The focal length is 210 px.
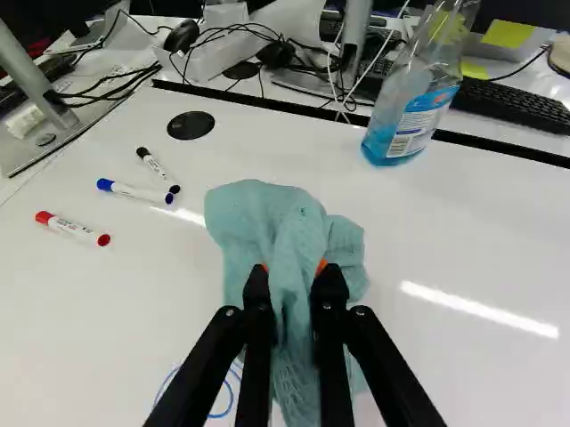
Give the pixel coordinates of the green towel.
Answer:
(258, 217)

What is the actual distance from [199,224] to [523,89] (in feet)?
2.488

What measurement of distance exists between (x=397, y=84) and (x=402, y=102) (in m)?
0.023

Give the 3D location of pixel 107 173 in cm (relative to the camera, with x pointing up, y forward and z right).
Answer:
(7.9, 34.5, -30.4)

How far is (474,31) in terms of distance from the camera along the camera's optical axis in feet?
1.223

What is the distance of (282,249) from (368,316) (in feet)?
0.202

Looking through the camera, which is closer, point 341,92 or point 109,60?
point 341,92

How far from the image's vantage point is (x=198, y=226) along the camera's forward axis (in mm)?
293

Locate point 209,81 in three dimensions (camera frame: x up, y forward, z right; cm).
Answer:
(32.3, 48.6, -19.1)

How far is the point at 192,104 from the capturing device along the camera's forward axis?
1.468ft

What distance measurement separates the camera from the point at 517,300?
0.240 meters

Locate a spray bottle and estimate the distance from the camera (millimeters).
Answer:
[414, 101], 262 millimeters

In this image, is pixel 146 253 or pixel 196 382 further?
pixel 146 253

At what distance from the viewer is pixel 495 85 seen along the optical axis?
43.4 centimetres

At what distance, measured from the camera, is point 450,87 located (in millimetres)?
259

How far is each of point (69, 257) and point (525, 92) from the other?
860 mm

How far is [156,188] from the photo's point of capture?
12.93 inches

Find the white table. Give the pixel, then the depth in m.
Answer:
[499,230], 0.288 m

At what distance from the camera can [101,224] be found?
0.294 meters

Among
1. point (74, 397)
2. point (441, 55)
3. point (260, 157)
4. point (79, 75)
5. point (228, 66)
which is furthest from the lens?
point (79, 75)
